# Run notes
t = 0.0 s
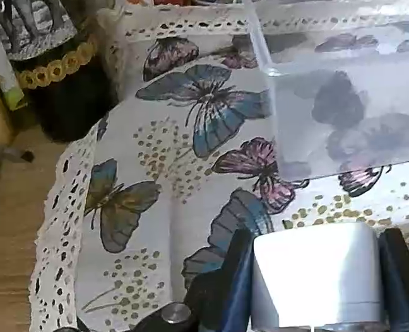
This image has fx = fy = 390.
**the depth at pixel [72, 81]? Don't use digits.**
twenty-five centimetres

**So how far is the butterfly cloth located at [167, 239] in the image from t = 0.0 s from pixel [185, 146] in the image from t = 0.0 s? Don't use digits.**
seven centimetres

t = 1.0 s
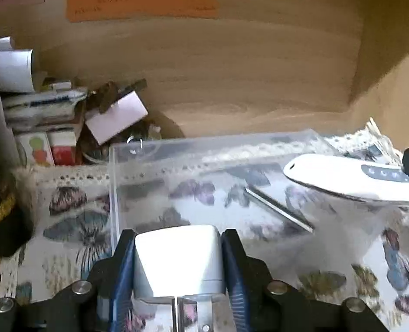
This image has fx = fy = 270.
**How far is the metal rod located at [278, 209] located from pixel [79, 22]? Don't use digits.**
thirty-four centimetres

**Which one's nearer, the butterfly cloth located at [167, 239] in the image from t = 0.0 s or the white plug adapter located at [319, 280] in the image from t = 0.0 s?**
the white plug adapter

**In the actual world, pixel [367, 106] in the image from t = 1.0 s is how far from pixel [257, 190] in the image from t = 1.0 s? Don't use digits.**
thirty-three centimetres

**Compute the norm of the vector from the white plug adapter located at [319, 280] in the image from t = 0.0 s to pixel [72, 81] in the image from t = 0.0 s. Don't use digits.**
twenty-two centimetres

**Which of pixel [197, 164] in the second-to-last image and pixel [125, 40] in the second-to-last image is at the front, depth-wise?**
pixel [197, 164] in the second-to-last image

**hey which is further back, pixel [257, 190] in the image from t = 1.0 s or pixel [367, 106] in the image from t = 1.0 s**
pixel [367, 106] in the image from t = 1.0 s

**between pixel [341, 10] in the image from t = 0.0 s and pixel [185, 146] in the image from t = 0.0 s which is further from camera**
pixel [341, 10] in the image from t = 0.0 s

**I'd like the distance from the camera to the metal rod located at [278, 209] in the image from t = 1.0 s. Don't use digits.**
thirty centimetres

